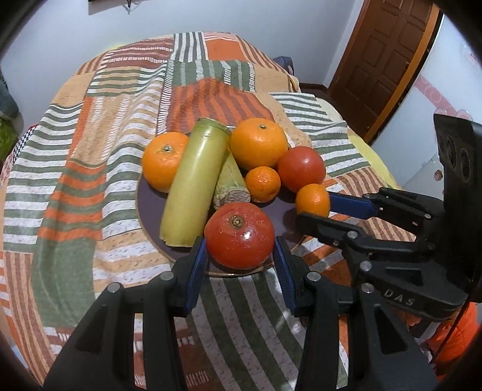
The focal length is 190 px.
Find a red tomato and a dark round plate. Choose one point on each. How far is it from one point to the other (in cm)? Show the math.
Red tomato: at (239, 235), depth ≈ 10.5 cm
Dark round plate: at (283, 210), depth ≈ 19.1 cm
Gap across the image ≈ 4.5 cm
Depth gap = 19.1 - 10.5 = 8.6 cm
Straight-line distance = √(gap across the image² + depth gap²) = √(4.5² + 8.6²) = 9.7 cm
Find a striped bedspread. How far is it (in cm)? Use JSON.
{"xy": [99, 180], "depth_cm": 18.3}
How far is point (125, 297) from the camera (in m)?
0.060
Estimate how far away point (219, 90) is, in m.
0.326
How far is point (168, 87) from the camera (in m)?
0.298
